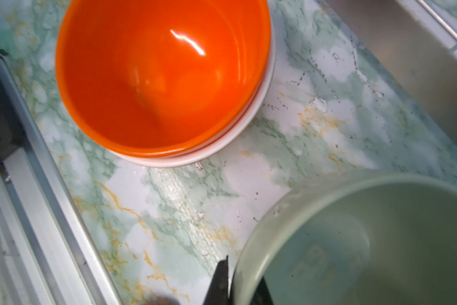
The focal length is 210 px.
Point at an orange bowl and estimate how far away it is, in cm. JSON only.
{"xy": [165, 36], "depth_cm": 14.2}
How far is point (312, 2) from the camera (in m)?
0.170
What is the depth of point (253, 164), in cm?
15.9
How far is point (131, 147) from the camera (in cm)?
9.8
